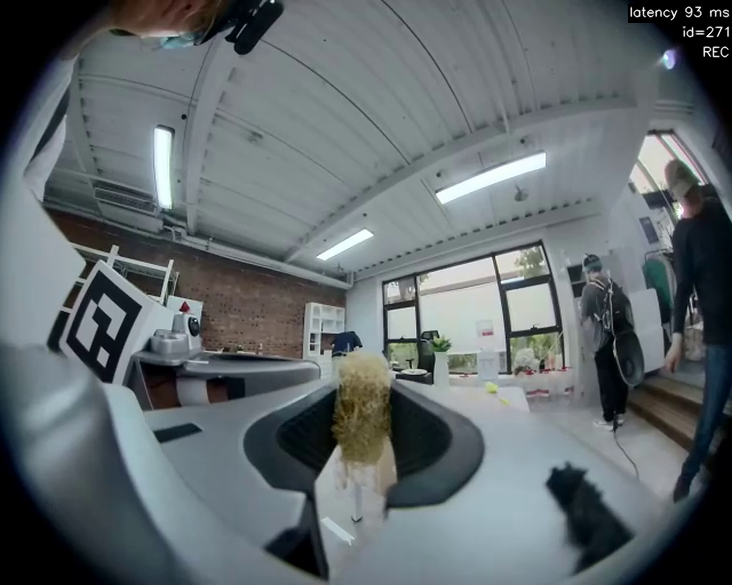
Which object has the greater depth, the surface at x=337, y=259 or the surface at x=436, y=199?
The surface at x=337, y=259.
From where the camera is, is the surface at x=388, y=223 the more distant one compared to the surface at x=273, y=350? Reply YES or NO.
NO.
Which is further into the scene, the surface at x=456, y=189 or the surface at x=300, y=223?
The surface at x=300, y=223.
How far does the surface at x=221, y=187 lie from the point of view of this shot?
1.66 m.
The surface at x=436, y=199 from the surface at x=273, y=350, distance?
3.93 m.
